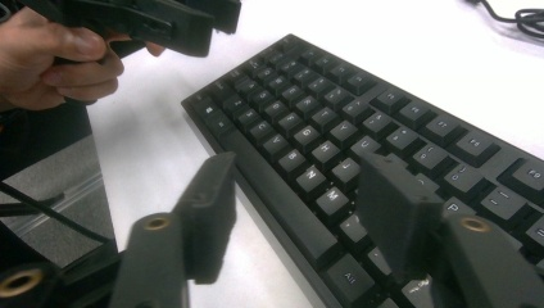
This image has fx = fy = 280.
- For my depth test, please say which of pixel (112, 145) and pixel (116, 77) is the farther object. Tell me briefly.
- Comparing how far pixel (112, 145) and pixel (116, 77) are from the camera, the farther is pixel (112, 145).
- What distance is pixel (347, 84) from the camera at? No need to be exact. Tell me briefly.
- Looking through the camera, pixel (347, 84) is about 21 centimeters away.
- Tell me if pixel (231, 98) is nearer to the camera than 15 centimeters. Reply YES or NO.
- NO.
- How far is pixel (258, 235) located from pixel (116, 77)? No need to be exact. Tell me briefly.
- Measured point to point, pixel (258, 235) and pixel (116, 77) are 17 centimeters apart.
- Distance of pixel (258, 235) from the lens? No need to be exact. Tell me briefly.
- The range from the camera to pixel (258, 235) is 17 centimeters.
